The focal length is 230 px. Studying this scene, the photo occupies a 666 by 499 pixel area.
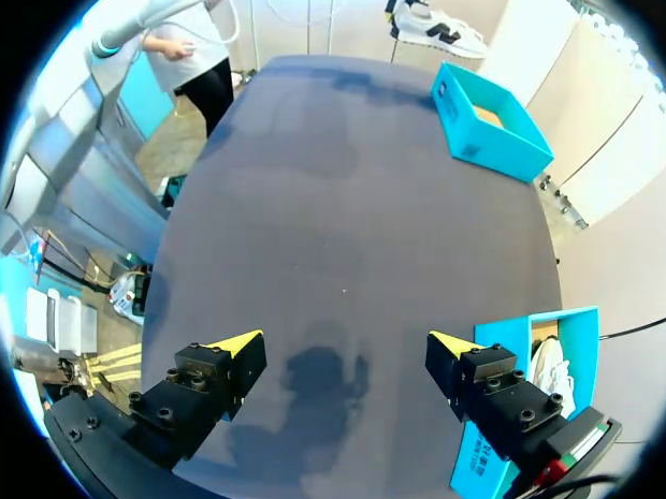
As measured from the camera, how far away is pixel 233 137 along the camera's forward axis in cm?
49.2

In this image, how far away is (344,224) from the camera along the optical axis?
406 millimetres

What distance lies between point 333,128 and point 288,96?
223 millimetres

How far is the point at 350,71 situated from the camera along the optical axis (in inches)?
25.13

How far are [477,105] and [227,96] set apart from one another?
1157 millimetres

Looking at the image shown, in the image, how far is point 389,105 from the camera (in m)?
0.554

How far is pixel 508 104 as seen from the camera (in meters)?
0.507

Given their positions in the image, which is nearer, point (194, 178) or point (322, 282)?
point (322, 282)

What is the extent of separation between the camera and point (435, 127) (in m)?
0.528

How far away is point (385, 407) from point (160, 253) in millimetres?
517

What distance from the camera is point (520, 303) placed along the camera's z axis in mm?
354

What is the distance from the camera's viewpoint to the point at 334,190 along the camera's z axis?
0.433m

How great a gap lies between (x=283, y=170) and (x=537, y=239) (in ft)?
2.146

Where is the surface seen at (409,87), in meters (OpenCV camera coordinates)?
(0.259, -0.573, 0.613)

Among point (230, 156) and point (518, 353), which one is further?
point (230, 156)

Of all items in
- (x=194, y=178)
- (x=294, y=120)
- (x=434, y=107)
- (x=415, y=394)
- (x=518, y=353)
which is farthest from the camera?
(x=434, y=107)

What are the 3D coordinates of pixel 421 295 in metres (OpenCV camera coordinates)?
(0.151, 0.079, 0.362)

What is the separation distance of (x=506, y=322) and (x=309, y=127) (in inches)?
22.83

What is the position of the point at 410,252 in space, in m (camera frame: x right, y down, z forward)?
(0.139, 0.006, 0.390)

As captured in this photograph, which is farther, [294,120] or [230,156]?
[294,120]

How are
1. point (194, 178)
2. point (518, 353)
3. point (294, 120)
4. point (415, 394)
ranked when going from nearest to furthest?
point (518, 353) → point (415, 394) → point (194, 178) → point (294, 120)

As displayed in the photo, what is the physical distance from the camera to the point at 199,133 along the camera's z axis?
157.4 centimetres

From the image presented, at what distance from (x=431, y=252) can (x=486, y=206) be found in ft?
0.691
